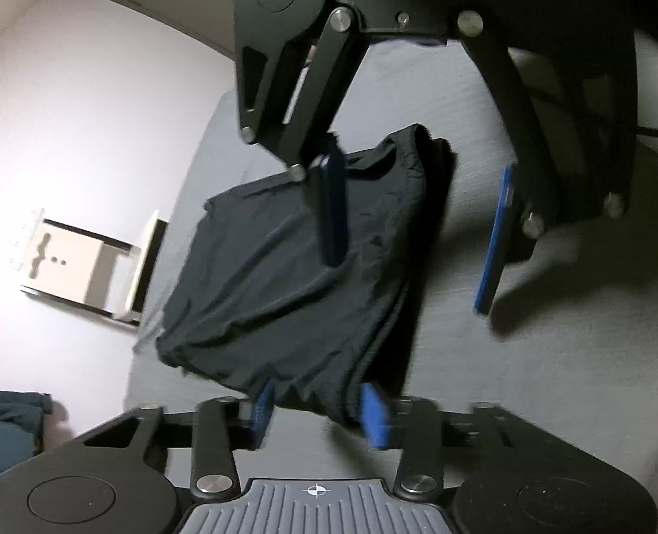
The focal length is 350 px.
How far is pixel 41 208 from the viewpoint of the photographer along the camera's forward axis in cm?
114.1

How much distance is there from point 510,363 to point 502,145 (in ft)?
0.45

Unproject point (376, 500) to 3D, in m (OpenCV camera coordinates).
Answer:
(0.010, 0.045, 0.056)

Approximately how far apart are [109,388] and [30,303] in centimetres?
50.7

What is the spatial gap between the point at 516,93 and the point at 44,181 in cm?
176.3

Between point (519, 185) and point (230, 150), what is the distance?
1.818ft

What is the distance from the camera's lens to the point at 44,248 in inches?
43.01

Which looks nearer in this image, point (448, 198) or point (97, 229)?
point (448, 198)

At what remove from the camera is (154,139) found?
65.08 inches

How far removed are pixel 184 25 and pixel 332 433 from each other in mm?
2735

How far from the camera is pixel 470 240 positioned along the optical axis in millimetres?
200

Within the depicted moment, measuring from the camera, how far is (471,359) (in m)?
0.17

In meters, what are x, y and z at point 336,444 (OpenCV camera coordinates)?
(0.006, 0.120, 0.214)

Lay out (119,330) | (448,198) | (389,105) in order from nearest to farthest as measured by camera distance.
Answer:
(448,198), (389,105), (119,330)

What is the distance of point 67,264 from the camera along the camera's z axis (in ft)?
3.75

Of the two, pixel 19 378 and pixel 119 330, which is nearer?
pixel 19 378

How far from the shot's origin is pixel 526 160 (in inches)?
4.65

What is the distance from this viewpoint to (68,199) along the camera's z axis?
1.25 meters

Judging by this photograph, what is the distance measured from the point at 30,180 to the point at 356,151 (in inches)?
63.70

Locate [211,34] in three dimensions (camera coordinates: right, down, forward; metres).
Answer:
(-0.818, -1.732, 2.023)

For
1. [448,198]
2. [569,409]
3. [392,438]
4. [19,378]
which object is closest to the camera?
[392,438]

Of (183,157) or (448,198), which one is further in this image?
(183,157)

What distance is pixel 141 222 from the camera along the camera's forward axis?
1.51m
